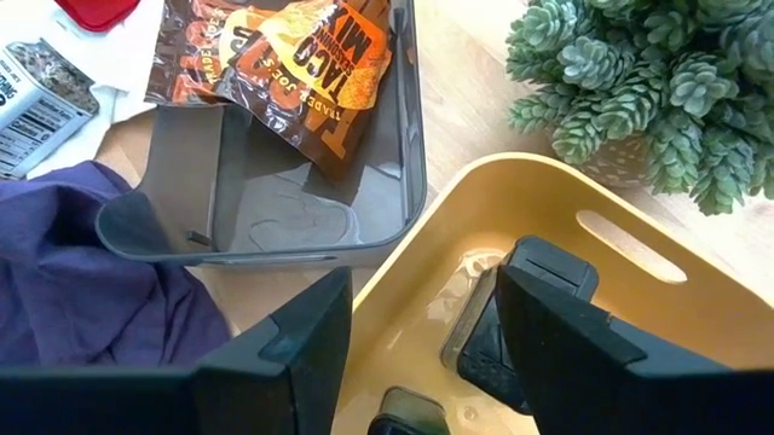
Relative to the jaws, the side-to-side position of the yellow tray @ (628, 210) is 8 centimeters to the right.
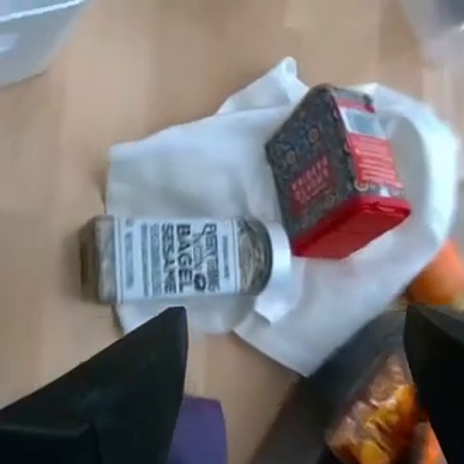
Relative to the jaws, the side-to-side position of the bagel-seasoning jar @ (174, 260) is 5 centimeters to the left.
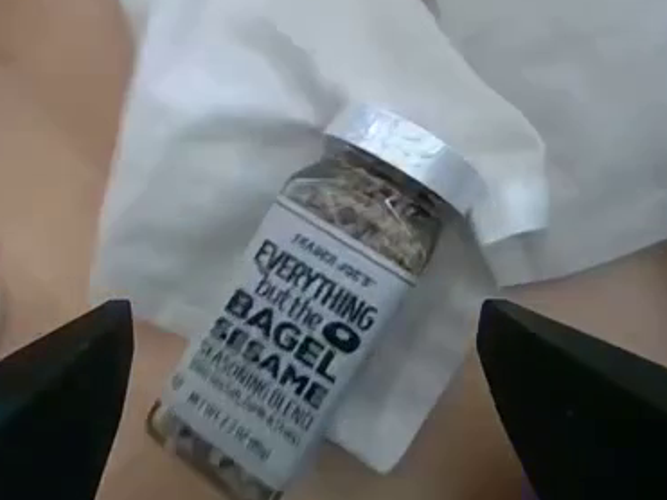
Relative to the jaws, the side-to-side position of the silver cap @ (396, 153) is 2 centimeters to the right.
